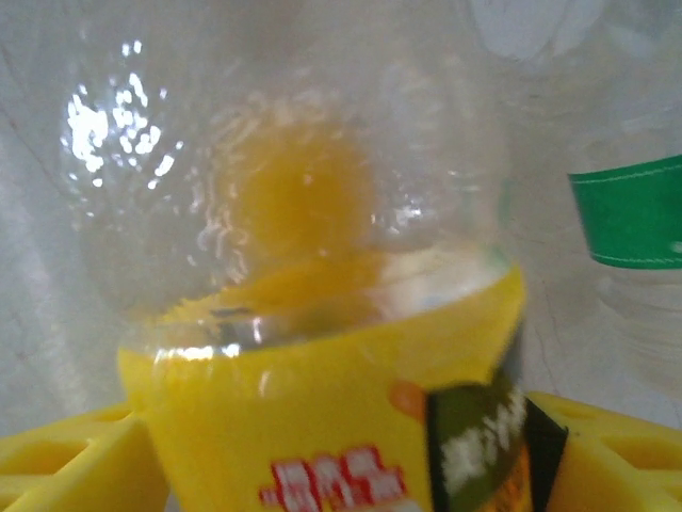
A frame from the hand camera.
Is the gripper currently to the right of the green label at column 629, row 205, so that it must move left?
no
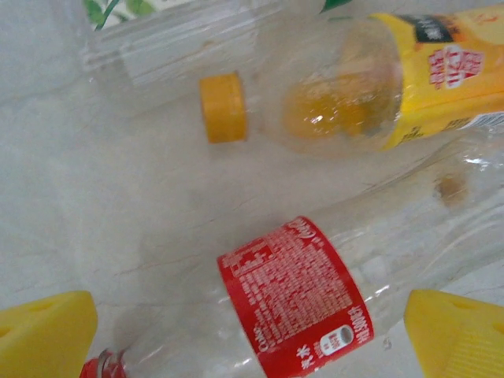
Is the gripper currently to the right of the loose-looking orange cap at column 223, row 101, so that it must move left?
yes
